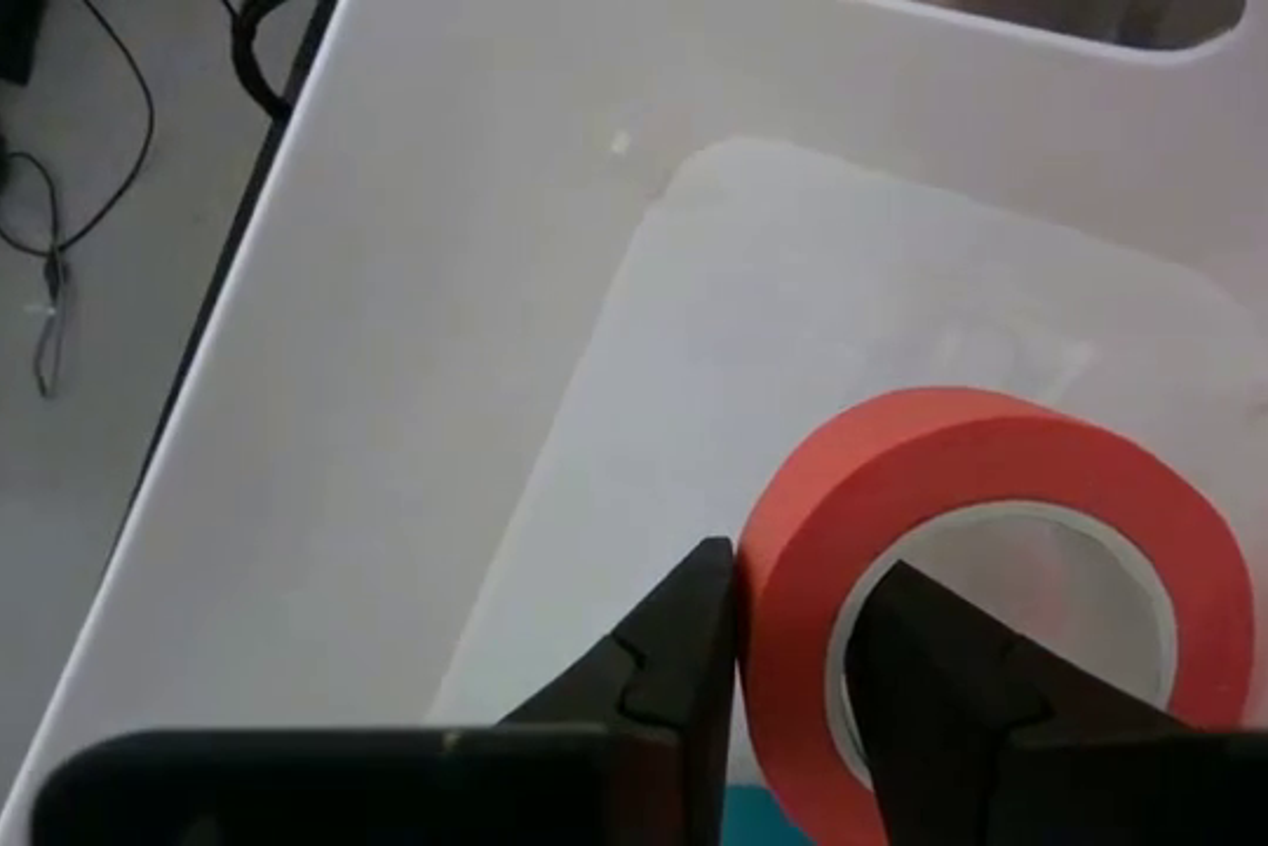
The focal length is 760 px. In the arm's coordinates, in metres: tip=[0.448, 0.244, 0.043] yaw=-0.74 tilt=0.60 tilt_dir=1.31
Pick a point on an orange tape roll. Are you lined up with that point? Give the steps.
Orange tape roll: pixel (935, 454)
Spot straight below the gripper: (781, 563)
Offset right in the picture ≈ 0.022 m
Offset up in the picture ≈ 0.012 m
Picture right, in the arm's axes = (cos(yaw), sin(yaw)) = (cos(-0.74), sin(-0.74)) = (0.738, -0.674)
Picture up, in the arm's axes = (-sin(yaw), cos(yaw)) = (0.674, 0.738)
Move = offset right × picture right + offset up × picture up = 0.022 × (0.738, -0.674) + 0.012 × (0.674, 0.738) = (0.024, -0.006) m
Target = tip + move = (0.448, 0.244) + (0.024, -0.006) = (0.472, 0.238) m
Distance to move = √(0.024² + (-0.006)²) = 0.025 m
Lined up (within 0.02 m)? 0.025 ≥ 0.02, so no
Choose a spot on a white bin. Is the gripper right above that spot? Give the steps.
White bin: pixel (1224, 168)
Spot straight below the gripper: (781, 563)
Offset right in the picture ≈ 0.071 m
Offset up in the picture ≈ 0.065 m
Picture right, in the arm's axes = (cos(yaw), sin(yaw)) = (cos(-0.74), sin(-0.74)) = (0.738, -0.674)
Picture up, in the arm's axes = (-sin(yaw), cos(yaw)) = (0.674, 0.738)
Move = offset right × picture right + offset up × picture up = 0.071 × (0.738, -0.674) + 0.065 × (0.674, 0.738) = (0.096, 0.000) m
Target = tip + move = (0.448, 0.244) + (0.096, 0.000) = (0.544, 0.244) m
Distance to move = √(0.096² + 0.000²) = 0.096 m
Lined up (within 0.02 m)? 0.096 ≥ 0.02, so no
